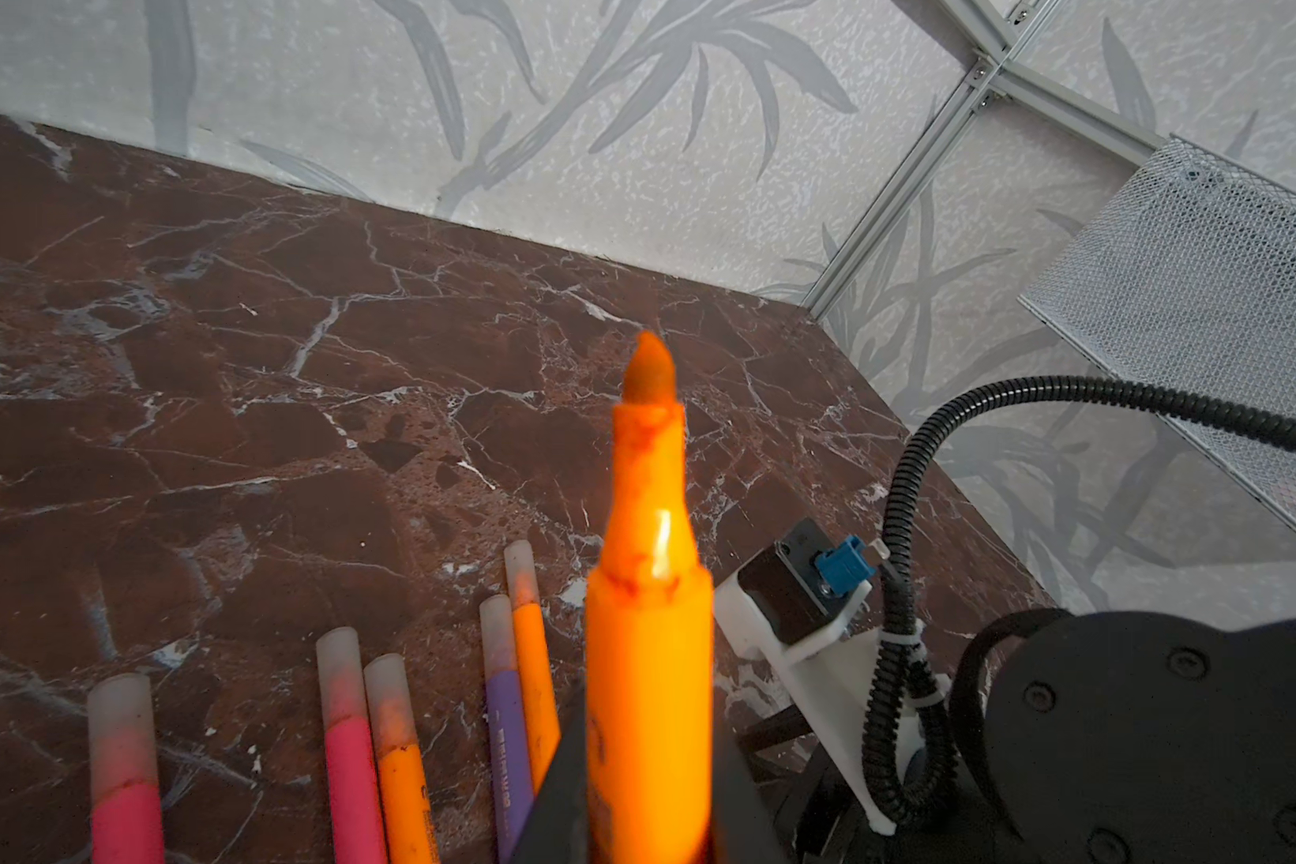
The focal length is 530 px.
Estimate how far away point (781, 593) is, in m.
0.19
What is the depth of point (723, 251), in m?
0.74
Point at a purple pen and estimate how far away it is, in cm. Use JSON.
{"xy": [503, 681], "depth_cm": 24.1}
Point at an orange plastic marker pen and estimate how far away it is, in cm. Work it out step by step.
Pixel: (650, 583)
Edge pixels: (585, 614), (711, 614)
Size in pixels = 711 − 585 = 126 px
Actual size ≈ 1.4 cm
Depth = focal length × actual size ÷ size in pixels = 530 × 1.4 ÷ 126 = 5.9 cm
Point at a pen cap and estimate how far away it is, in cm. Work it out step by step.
Pixel: (118, 708)
Edge pixels: (115, 676), (124, 785)
Size in pixels = √((124 − 115)² + (785 − 676)²) = 109 px
Actual size ≈ 3.4 cm
Depth = focal length × actual size ÷ size in pixels = 530 × 3.4 ÷ 109 = 16.5 cm
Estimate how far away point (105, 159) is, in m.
0.35
